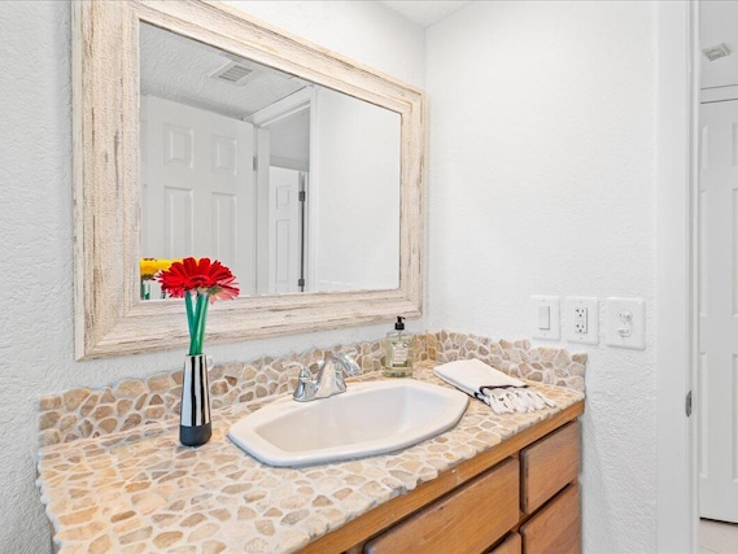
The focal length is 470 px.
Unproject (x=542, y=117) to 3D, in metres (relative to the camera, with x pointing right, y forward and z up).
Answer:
(0.54, 1.42, 0.49)

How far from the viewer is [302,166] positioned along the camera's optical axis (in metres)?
1.39

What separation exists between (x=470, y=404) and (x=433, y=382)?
19cm

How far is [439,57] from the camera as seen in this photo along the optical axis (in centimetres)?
168

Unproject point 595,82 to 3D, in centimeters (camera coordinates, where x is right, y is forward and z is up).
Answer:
(65, 131, 56)

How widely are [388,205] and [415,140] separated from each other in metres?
0.26

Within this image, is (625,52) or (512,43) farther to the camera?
(512,43)

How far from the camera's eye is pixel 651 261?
3.97 feet

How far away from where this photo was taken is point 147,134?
1.05 meters

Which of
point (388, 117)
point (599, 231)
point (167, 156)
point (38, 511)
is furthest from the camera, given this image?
point (388, 117)

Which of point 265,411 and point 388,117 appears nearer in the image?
point 265,411

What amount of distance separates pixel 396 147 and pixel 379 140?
0.07 meters

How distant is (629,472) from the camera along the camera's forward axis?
124cm

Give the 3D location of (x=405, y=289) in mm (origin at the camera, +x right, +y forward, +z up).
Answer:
(130, 1639, -46)

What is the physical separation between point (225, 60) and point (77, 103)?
0.38m

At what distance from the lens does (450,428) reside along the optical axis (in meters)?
1.04

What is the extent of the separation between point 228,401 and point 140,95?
2.40 feet

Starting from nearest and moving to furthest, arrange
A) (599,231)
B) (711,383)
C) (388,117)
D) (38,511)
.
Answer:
(38,511) → (599,231) → (388,117) → (711,383)

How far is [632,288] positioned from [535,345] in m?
0.33

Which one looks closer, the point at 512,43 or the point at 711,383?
the point at 512,43

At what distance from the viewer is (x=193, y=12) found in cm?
110

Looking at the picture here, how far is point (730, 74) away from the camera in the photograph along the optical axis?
2026 mm

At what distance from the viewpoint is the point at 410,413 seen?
4.35 feet
